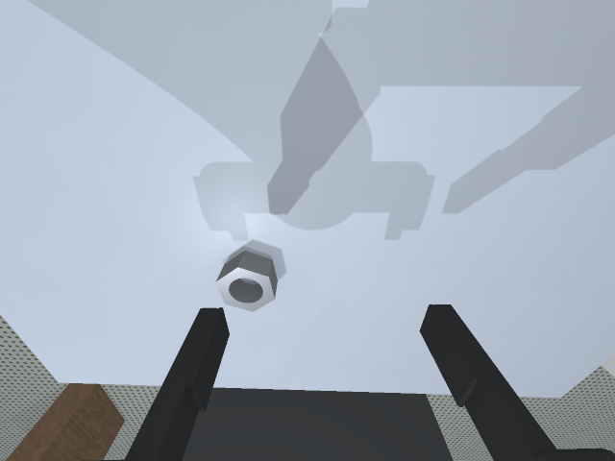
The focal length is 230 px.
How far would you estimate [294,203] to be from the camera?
15.5 cm

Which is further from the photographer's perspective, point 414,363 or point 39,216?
point 414,363

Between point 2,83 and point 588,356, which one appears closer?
point 2,83

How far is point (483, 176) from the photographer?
0.147 metres

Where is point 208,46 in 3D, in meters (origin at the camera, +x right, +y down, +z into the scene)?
(-0.049, -0.091, 0.113)

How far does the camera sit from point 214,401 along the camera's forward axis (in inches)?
21.24

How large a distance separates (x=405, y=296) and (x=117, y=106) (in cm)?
23.9

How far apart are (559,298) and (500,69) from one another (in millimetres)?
207

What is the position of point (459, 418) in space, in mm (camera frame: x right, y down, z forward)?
(1278, 1576, 1919)

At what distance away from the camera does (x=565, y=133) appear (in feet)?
0.441

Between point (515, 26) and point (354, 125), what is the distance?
0.085 m

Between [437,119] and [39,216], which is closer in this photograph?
[437,119]

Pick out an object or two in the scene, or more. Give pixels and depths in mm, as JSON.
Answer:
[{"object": "nut", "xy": [245, 290], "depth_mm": 183}]

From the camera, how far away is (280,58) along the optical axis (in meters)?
0.115

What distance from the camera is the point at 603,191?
153mm

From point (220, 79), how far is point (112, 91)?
58 mm

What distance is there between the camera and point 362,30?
11.0cm

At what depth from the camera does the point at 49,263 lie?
0.178 meters
